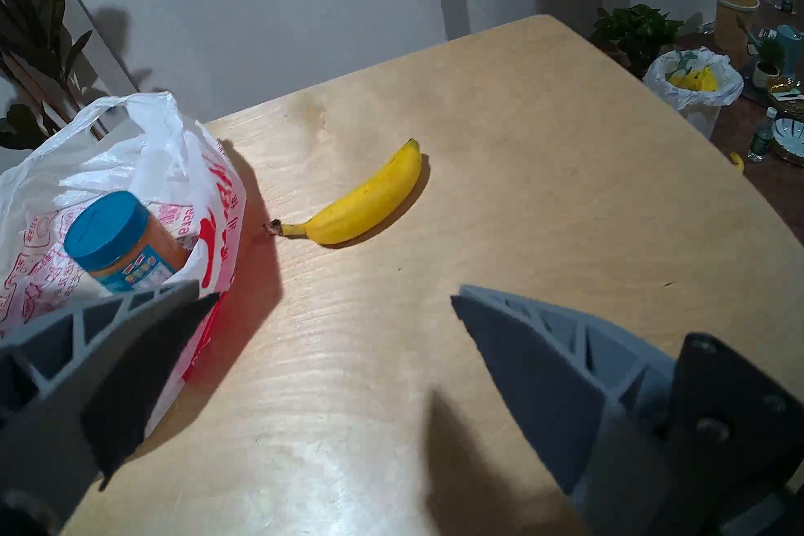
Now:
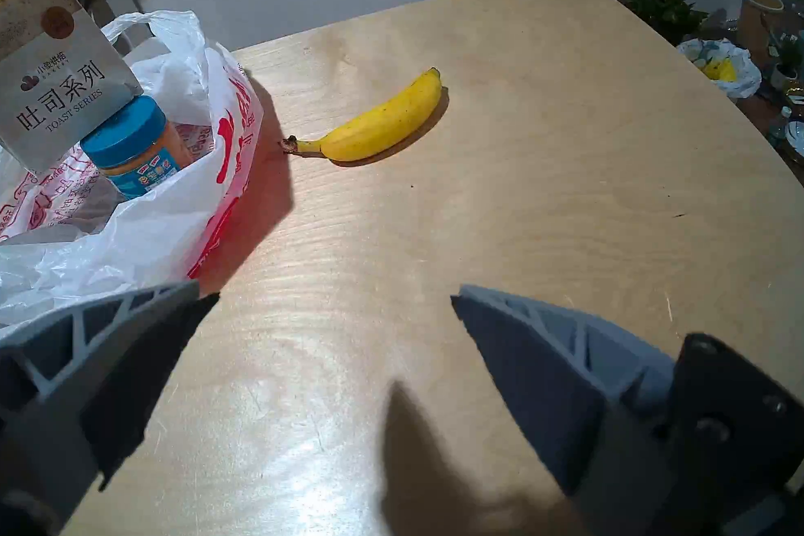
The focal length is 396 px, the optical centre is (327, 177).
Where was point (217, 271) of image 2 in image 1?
[209, 371]
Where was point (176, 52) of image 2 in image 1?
[155, 138]
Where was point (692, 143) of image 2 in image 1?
[677, 201]
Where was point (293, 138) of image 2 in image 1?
[277, 222]
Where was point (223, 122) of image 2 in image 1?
[204, 223]
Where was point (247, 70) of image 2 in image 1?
[228, 143]
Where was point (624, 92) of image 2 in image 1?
[605, 150]
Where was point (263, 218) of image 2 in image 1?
[253, 310]
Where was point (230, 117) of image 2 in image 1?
[211, 216]
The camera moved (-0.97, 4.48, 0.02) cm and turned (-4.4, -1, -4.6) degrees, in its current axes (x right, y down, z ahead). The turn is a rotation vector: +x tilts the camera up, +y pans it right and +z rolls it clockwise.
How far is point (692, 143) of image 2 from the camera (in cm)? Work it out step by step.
Match in image 1: (677, 201)
Lens distortion: too large to triangulate
Depth by eye ≈ 25.9 cm
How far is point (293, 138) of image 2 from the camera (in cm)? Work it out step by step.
Match in image 1: (277, 222)
Lens distortion: small
With the camera's turn undone = (277, 222) rotated by (4.4, 1, 4.6) degrees = (282, 188)
Parallax in y = 188 - 138 = 50 px
Pixels from centre = 188 - 177 = 11 px
Depth = (focal length × move down - pixels from centre × move ahead) / parallax = (396 × 4.48 - 11 × 0.02) / 50 = (1774.08 - 0.22) / 50 = 1773.86 / 50 = 35.5 cm
